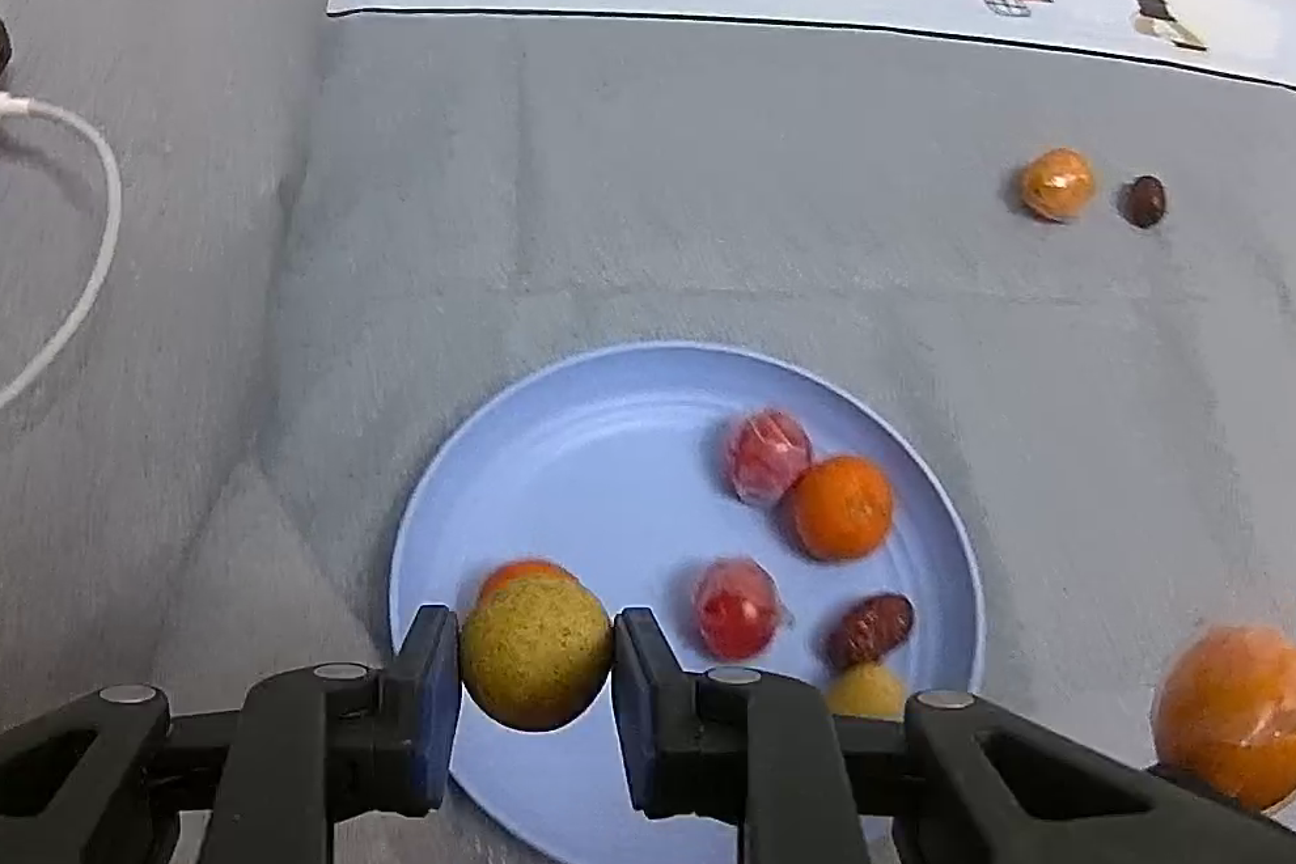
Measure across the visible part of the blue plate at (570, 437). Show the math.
Physical size ≈ 19.2 cm
Edges: (417, 483), (964, 532)
Size in the image = √((964 − 417)² + (532 − 483)²) = 549 px
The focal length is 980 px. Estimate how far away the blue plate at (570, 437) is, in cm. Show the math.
Depth = focal length × physical size / size in the image = 980 × 19.2 / 549 = 34.3 cm
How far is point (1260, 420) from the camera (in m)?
0.370
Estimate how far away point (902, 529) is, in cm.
33.3
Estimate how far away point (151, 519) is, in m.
0.245
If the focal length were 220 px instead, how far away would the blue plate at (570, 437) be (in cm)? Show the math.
Depth = focal length × physical size / size in the image = 220 × 19.2 / 549 = 7.7 cm
